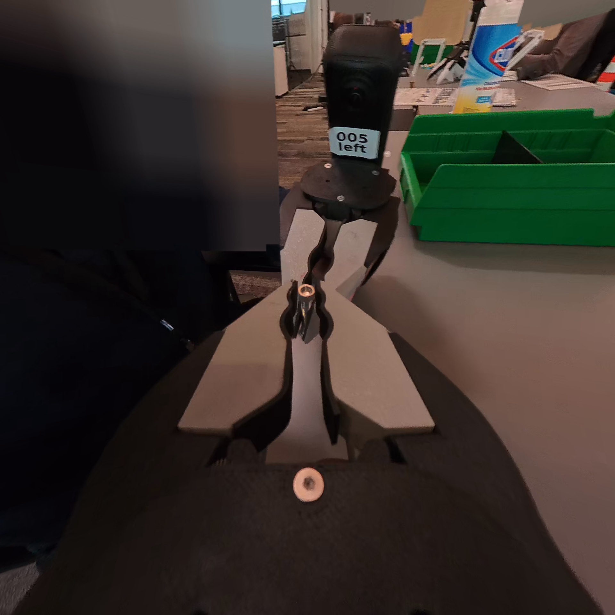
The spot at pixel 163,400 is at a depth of 7.0 centimetres.
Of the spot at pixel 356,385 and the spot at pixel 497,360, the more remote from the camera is the spot at pixel 497,360.
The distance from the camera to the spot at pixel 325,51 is 14.8 centimetres.
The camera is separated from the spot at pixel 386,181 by 20.7 centimetres.
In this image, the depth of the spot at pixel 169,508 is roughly 4.6 centimetres.
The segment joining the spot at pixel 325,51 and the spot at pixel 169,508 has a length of 21.2 centimetres.
